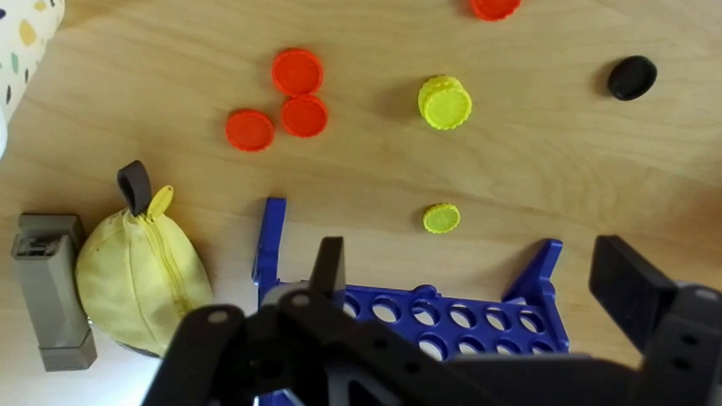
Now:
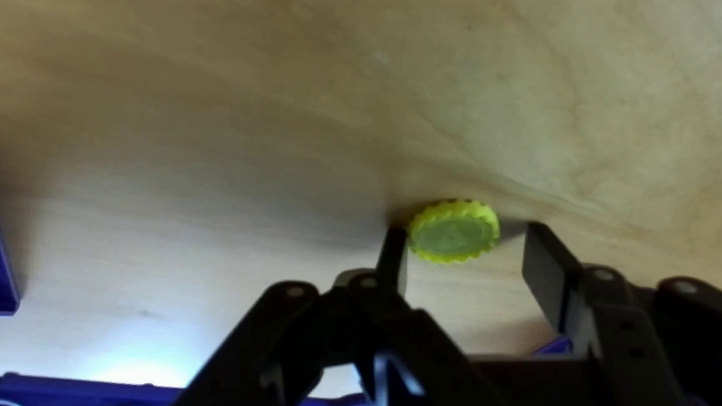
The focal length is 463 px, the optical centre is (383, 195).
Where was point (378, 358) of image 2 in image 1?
on the gripper
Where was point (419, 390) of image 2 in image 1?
on the gripper
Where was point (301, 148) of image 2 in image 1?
[389, 190]
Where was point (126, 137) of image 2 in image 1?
[331, 194]
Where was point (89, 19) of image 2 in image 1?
[331, 160]
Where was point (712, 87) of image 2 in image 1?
[524, 151]
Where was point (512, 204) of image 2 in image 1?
[470, 202]
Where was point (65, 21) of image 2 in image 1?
[324, 161]
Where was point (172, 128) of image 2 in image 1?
[347, 189]
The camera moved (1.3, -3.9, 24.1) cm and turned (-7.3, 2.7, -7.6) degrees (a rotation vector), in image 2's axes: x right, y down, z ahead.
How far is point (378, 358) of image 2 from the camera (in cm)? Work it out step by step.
Same point in image 1: it moves with the camera, so can't triangulate
Depth ≈ 10.5 cm
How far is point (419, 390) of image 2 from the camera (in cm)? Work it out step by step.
Same point in image 1: it moves with the camera, so can't triangulate
Depth ≈ 8.4 cm
